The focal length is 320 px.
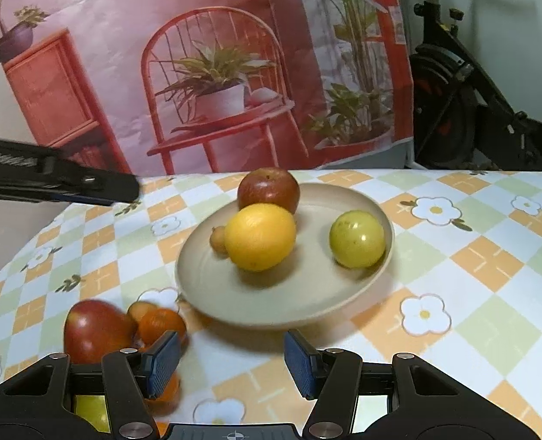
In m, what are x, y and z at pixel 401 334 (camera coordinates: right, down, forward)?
(0.094, 0.077, 0.203)

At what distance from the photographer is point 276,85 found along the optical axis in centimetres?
91.8

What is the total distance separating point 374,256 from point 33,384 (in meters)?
0.233

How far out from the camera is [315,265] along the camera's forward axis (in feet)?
0.913

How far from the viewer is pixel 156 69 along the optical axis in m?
0.766

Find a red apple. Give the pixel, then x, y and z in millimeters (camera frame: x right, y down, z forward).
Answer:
[95,330], at (-123, 76, 194)

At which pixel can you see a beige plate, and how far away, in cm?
[290,295], 25.5 cm

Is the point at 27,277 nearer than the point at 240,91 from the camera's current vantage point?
Yes

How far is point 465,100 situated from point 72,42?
1238 millimetres

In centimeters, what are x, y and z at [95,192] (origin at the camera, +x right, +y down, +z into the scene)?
(-10.3, -1.9, 17.1)

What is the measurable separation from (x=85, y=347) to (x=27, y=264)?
14.05 inches

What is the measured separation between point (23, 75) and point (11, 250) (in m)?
0.826

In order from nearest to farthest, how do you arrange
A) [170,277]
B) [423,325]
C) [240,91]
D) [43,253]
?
[423,325]
[170,277]
[43,253]
[240,91]

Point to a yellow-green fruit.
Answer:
[93, 410]

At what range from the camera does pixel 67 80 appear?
672 mm

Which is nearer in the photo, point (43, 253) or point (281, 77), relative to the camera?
point (43, 253)

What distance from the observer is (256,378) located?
20.0cm

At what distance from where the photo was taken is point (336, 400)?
66 millimetres

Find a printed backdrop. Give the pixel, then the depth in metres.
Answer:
(203, 67), 0.815 metres

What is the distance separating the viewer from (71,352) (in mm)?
184

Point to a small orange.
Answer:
(160,324)

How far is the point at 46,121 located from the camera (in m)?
0.689

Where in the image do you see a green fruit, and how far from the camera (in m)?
[357,239], 0.245 m
